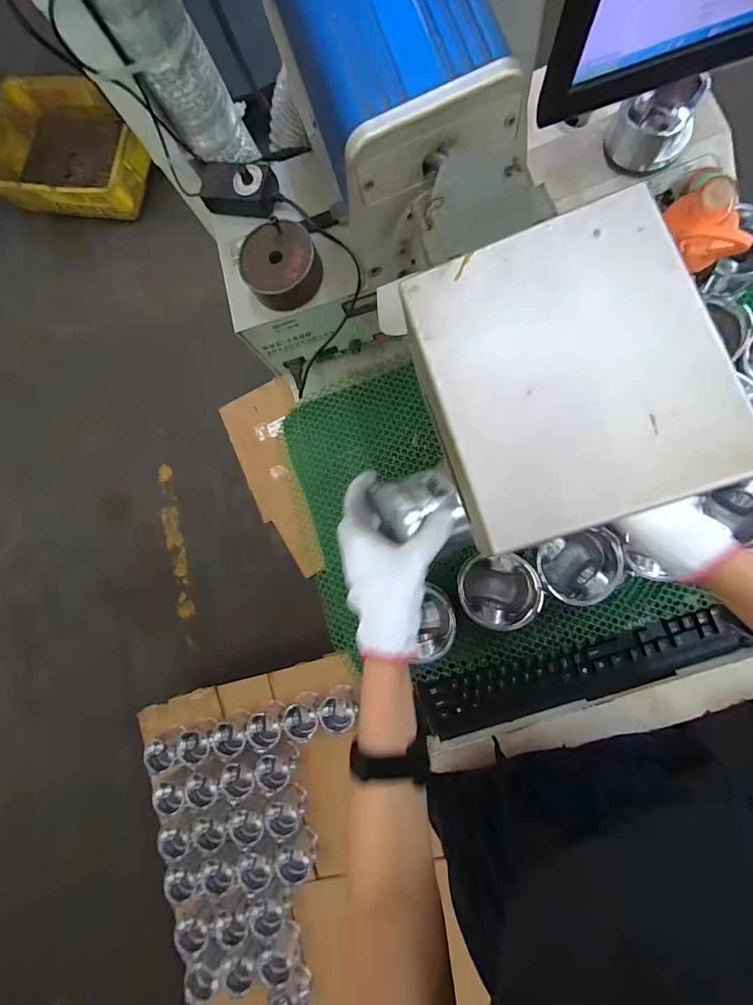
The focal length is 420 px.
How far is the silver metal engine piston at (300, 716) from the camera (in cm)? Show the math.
Opposite edges: (303, 695), (303, 744)
True size ≈ 12.9 cm
Size in pixels = 744 - 695 = 49 px
Depth = focal length * true size / size in pixels = 420 * 12.9 / 49 = 110.6 cm
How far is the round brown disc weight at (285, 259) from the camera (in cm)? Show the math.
Opposite edges: (280, 219), (280, 312)
True size ≈ 10.8 cm
Size in pixels = 312 - 219 = 93 px
Depth = focal length * true size / size in pixels = 420 * 10.8 / 93 = 48.8 cm
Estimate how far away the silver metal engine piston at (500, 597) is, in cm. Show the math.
Opposite edges: (457, 592), (544, 592)
True size ≈ 10.6 cm
Size in pixels = 544 - 457 = 87 px
Depth = focal length * true size / size in pixels = 420 * 10.6 / 87 = 51.2 cm
